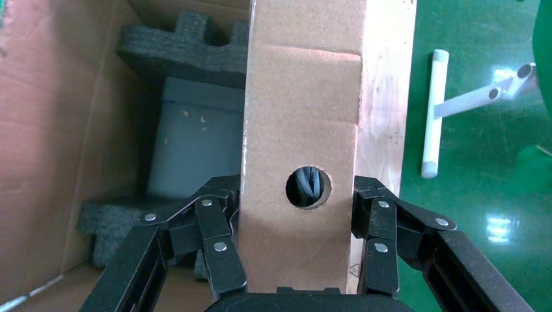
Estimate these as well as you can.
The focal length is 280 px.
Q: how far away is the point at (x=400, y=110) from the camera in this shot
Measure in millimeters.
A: 1089mm
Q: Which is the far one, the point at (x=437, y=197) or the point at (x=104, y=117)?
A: the point at (x=437, y=197)
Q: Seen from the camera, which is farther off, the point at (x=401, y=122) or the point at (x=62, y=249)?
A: the point at (x=401, y=122)
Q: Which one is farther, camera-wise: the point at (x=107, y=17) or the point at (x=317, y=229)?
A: the point at (x=107, y=17)
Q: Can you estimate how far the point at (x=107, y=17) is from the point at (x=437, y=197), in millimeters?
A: 1273mm
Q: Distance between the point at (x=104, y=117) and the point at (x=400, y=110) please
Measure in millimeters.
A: 1001mm
